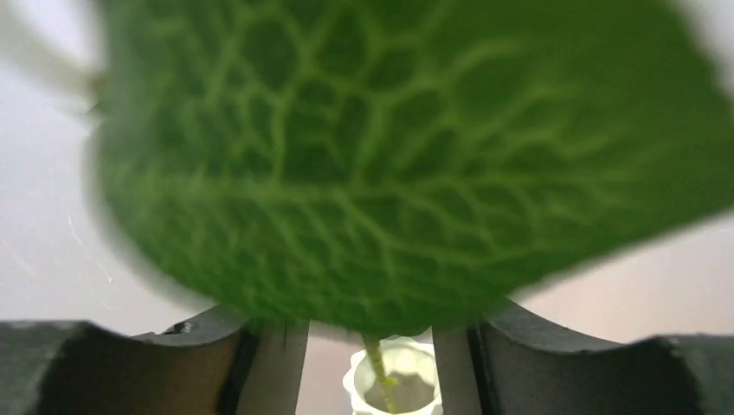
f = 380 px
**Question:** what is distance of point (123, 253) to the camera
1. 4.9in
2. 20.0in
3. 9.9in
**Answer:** 3

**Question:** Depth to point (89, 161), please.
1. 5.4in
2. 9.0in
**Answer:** 2

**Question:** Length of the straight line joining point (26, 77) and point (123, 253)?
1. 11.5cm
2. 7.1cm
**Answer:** 1

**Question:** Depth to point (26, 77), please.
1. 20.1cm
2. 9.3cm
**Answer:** 1

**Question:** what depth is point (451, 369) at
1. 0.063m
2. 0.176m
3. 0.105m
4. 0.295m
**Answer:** 3

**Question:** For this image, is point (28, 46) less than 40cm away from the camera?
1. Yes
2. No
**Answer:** 1

